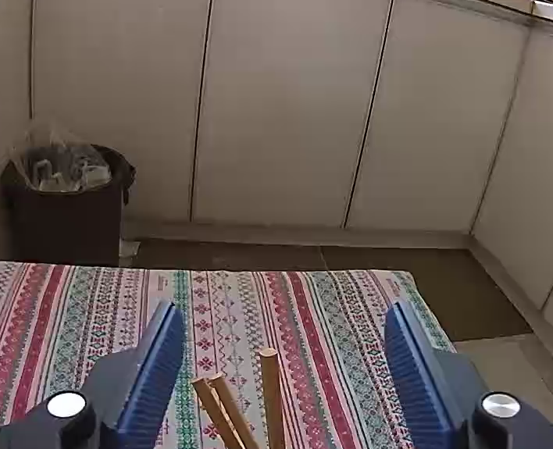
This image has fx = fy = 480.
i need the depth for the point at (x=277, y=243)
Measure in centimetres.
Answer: 130.9
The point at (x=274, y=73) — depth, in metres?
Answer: 1.061
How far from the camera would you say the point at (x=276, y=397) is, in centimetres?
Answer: 22.0
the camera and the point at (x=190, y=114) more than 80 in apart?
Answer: no
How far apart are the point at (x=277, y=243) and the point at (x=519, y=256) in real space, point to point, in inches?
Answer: 25.8
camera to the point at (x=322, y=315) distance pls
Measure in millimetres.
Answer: 604
